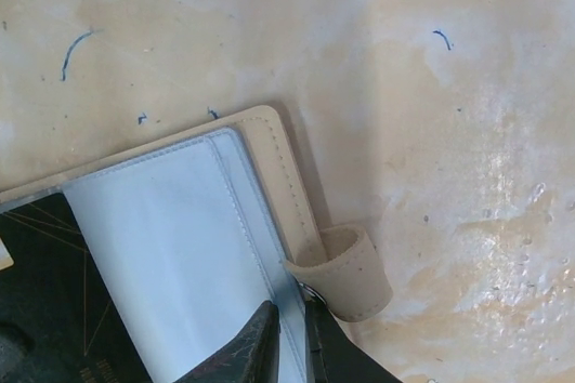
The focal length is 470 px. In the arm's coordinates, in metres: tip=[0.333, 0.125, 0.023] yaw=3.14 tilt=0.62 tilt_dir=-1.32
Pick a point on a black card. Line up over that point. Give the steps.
Black card: pixel (7, 272)
Going straight down, the gripper lands at: (297, 300)
Error right in the picture ≈ -0.092 m
Error up in the picture ≈ 0.010 m
Picture right, in the arm's axes = (cos(yaw), sin(yaw)) = (cos(3.14), sin(3.14)) = (-1.000, 0.002)
Picture up, in the arm's axes = (-sin(yaw), cos(yaw)) = (-0.002, -1.000)
Move = error right * picture right + error up * picture up = -0.092 * (-1.000, 0.002) + 0.010 * (-0.002, -1.000) = (0.092, -0.010) m
New position = tip + move = (0.333, 0.125) + (0.092, -0.010) = (0.425, 0.115) m
Length of the move = sqrt(0.092^2 + (-0.010)^2) = 0.093 m
Lined up before the move (within 0.02 m)? 0.093 >= 0.02, so no
